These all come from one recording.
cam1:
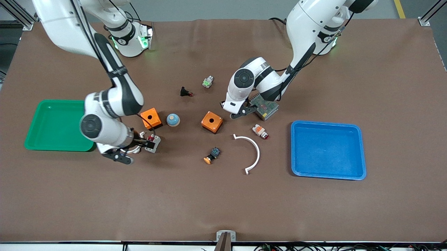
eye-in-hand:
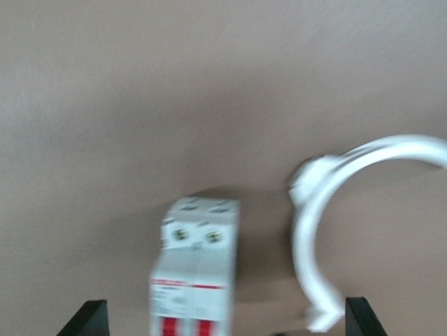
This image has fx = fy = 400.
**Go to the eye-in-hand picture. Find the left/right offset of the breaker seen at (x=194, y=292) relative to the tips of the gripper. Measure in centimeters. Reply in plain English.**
Approximately 1.8 cm to the left.

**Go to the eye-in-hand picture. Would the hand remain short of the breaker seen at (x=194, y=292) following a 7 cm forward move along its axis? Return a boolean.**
false

